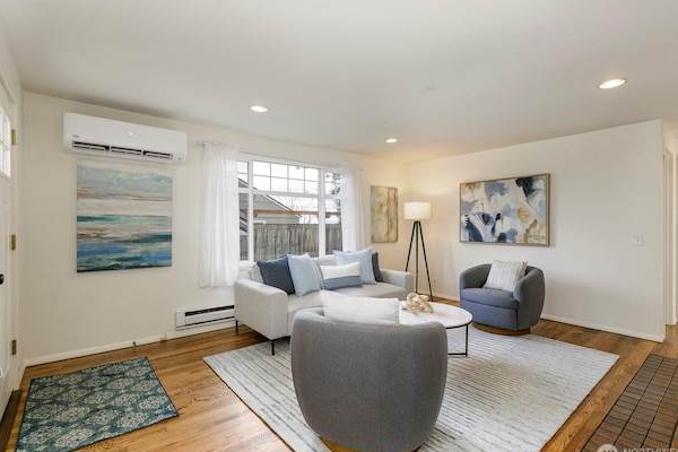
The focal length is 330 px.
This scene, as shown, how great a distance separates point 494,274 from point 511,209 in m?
1.07

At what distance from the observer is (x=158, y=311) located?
3502 millimetres

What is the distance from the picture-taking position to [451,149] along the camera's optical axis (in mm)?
4822

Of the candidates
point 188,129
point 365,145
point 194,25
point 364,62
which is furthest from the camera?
point 365,145

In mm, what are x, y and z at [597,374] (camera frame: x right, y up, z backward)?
(2104, -1211, -2704)

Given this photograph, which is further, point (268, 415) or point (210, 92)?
point (210, 92)

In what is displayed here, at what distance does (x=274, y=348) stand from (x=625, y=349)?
3434 millimetres

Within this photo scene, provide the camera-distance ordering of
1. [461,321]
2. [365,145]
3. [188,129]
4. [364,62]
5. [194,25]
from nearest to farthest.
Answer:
1. [194,25]
2. [364,62]
3. [461,321]
4. [188,129]
5. [365,145]

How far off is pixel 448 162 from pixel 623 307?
2.91m

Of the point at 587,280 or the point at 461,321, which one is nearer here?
the point at 461,321

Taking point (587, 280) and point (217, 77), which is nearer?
point (217, 77)

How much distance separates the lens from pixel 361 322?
1.66 m

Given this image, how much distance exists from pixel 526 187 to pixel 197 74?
4033 millimetres

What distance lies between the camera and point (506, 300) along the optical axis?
3506mm

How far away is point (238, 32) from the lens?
6.41 feet

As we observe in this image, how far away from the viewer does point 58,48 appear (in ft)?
7.11

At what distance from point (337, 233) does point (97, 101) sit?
10.5ft

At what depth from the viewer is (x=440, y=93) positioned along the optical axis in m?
2.81

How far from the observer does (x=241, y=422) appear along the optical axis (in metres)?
2.10

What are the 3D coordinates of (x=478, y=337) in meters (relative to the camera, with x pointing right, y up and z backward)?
(1.50, -1.20, -3.58)

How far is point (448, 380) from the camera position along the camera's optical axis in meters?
2.63

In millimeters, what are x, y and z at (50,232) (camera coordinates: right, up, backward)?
(-2552, -56, -2952)

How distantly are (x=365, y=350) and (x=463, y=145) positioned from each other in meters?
3.79
